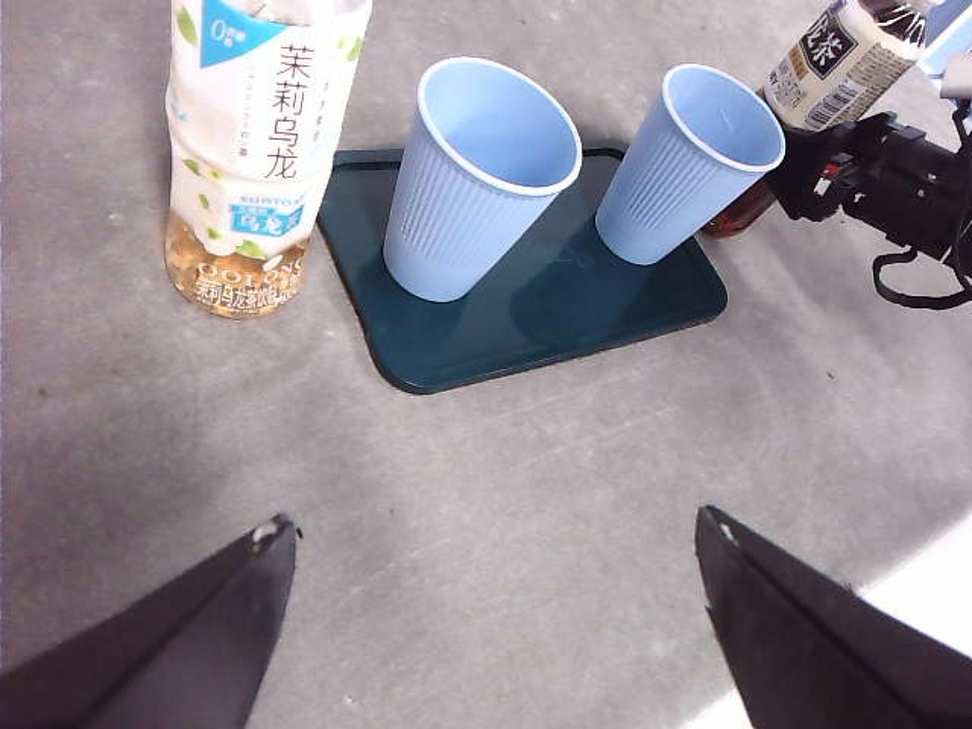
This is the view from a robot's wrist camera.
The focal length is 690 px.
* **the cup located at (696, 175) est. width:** 7 centimeters
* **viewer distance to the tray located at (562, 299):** 43 centimeters
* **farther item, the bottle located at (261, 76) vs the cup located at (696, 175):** The cup
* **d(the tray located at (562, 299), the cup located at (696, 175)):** 11 centimeters
